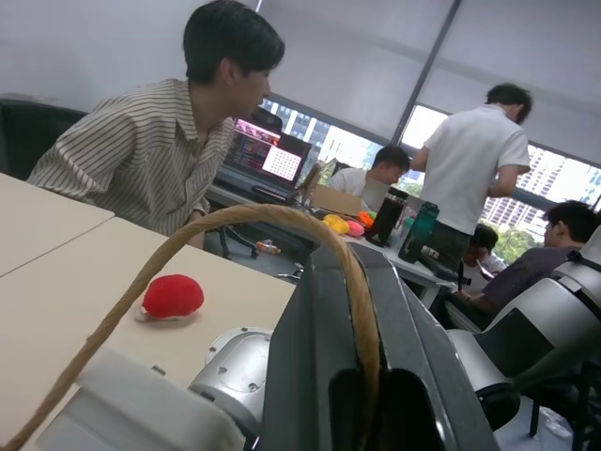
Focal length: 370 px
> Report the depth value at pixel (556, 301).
282 millimetres
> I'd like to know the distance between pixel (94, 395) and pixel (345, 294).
93 millimetres
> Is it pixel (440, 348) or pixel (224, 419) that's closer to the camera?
Pixel (440, 348)
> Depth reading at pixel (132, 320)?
408 millimetres
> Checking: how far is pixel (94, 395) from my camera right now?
112 millimetres
